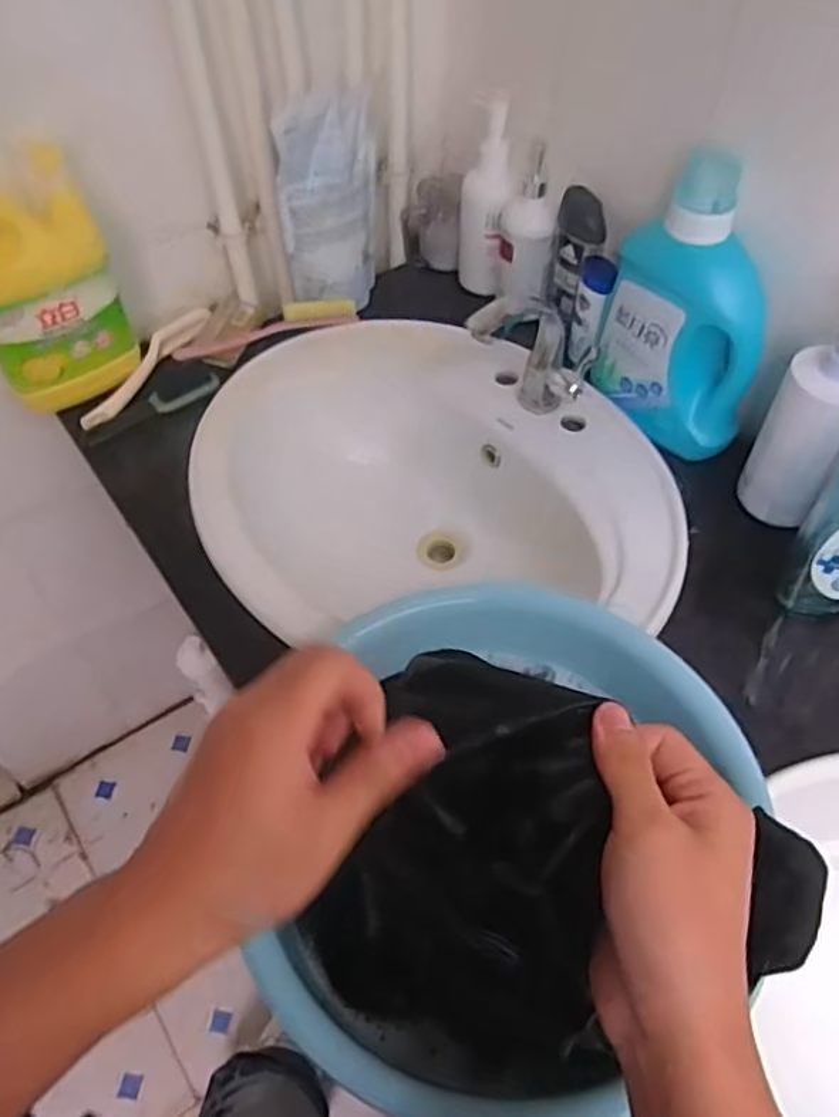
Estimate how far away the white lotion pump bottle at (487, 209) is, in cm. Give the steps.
Opposite edges: (503, 98), (471, 293)
Real size ≈ 23.4 cm
Size in the image = sqrt((503 - 471)^2 + (293 - 98)^2) = 198 px
Focal length ≈ 790 px
Distance = focal length * real size / size in the image = 790 * 23.4 / 198 = 93.4 cm
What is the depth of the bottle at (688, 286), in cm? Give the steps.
Opposite edges: (728, 153), (654, 444)
Real size ≈ 29.0 cm
Size in the image = sqrt((728 - 654)^2 + (444 - 153)^2) = 300 px
Distance = focal length * real size / size in the image = 790 * 29.0 / 300 = 76.4 cm
